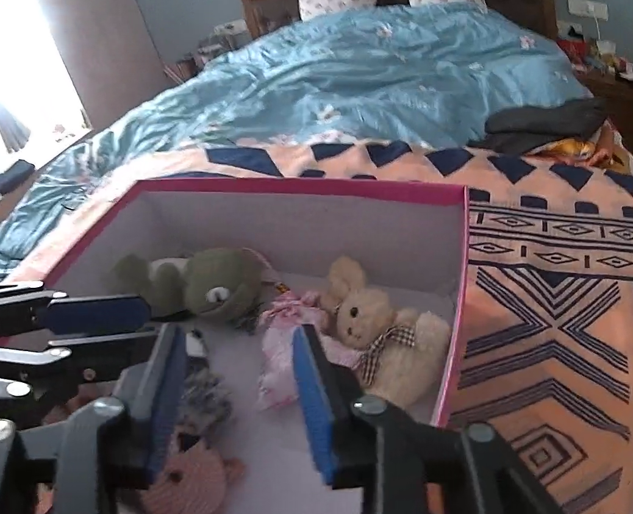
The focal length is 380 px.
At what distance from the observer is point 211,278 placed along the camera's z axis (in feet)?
0.915

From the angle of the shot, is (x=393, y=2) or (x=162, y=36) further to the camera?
(x=162, y=36)

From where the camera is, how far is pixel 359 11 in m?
1.437

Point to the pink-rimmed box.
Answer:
(457, 310)

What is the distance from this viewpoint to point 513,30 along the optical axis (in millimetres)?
1145

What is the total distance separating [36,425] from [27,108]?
2.620 m

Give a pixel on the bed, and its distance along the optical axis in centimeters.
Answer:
(375, 66), 93.9 centimeters

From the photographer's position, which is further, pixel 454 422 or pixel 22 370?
pixel 454 422

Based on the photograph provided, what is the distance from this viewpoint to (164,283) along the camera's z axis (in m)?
0.285

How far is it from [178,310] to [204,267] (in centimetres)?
5.4

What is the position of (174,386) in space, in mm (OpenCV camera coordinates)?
(-37, 36, 93)

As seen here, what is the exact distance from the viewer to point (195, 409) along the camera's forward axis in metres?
0.200

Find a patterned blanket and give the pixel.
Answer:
[588,347]

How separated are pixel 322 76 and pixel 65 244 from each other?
74.7 cm

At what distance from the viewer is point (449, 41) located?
118.9cm

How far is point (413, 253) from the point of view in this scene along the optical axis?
26.1cm

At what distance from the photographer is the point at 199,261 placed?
28.8cm

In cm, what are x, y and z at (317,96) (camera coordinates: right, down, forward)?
(1.4, -39.0, 85.9)

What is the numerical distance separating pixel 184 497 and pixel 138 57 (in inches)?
114.51

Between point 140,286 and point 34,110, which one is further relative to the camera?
point 34,110
